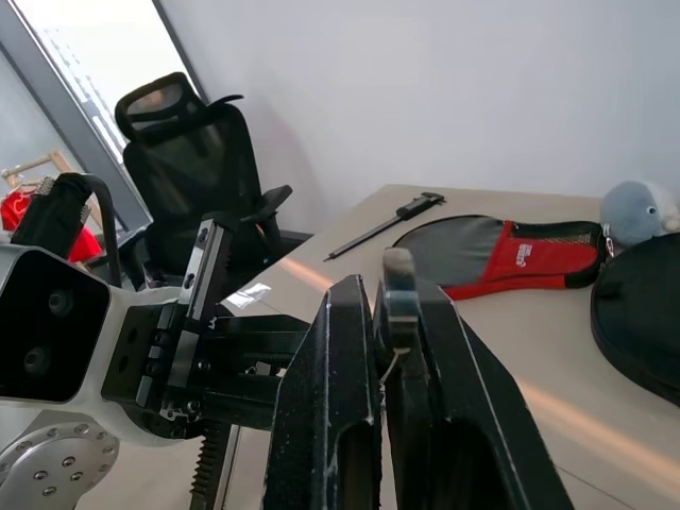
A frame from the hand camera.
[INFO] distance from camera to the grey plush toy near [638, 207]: 42.8 cm
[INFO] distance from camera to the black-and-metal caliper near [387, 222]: 73.9 cm
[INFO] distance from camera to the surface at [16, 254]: 12.9 cm
